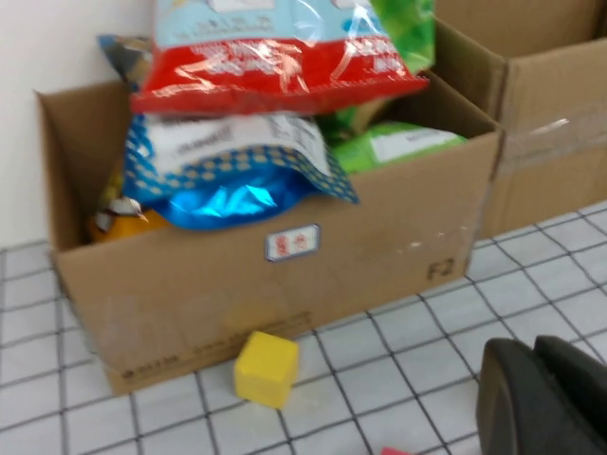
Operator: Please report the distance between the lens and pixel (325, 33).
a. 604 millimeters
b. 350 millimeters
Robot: b. 350 millimeters
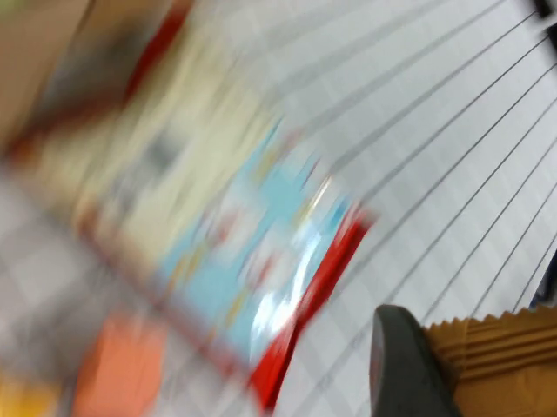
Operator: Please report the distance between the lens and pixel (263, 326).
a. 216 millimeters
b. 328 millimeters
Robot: b. 328 millimeters
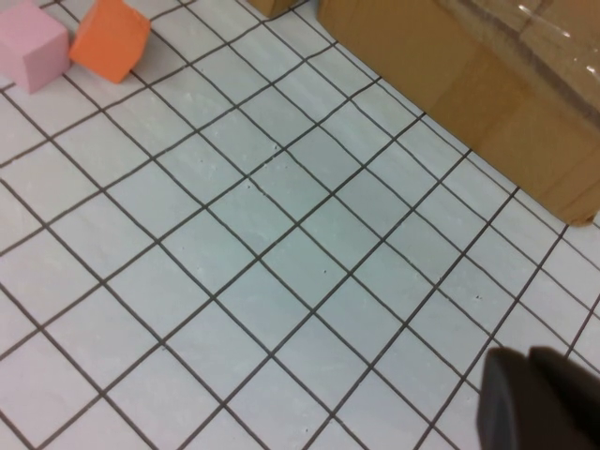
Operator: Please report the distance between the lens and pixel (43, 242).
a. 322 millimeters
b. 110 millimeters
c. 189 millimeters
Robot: a. 322 millimeters
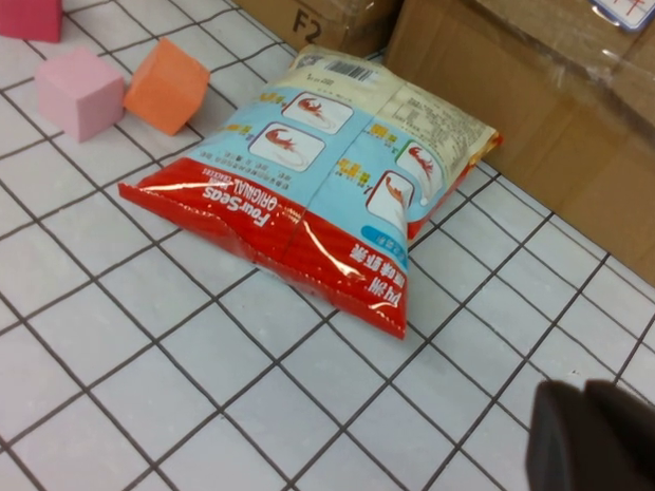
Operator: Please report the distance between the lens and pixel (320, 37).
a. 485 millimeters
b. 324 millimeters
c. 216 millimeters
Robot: a. 485 millimeters
